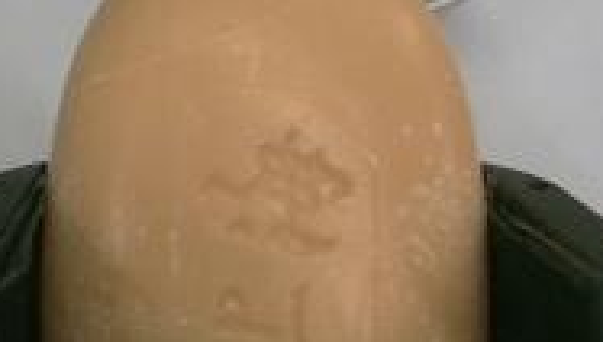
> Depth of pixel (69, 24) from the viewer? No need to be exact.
23 centimeters
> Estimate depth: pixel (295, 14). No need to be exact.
9 centimeters
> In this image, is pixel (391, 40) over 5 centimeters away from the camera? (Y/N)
Y
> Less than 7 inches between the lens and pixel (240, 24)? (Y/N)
Y
